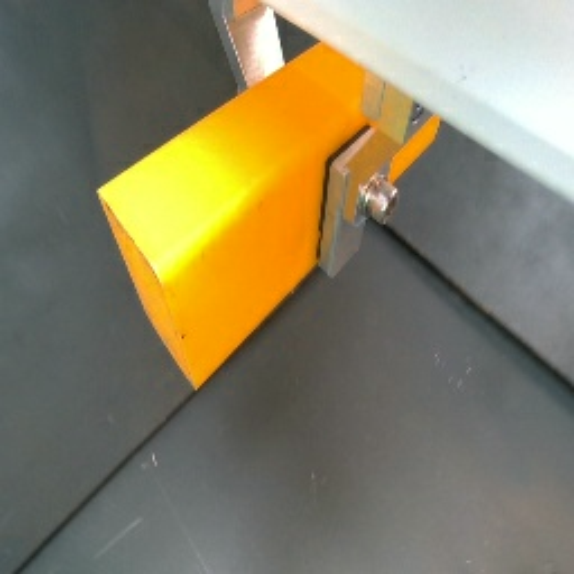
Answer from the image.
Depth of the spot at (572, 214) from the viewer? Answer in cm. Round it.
~26 centimeters
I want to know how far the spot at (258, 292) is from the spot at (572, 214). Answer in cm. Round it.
~27 centimeters
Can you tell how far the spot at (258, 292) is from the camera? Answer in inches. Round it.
~5 inches
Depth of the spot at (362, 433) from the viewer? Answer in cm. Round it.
~25 centimeters
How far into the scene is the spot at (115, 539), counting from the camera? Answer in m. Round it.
~0.21 meters
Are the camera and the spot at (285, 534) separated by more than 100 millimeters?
yes
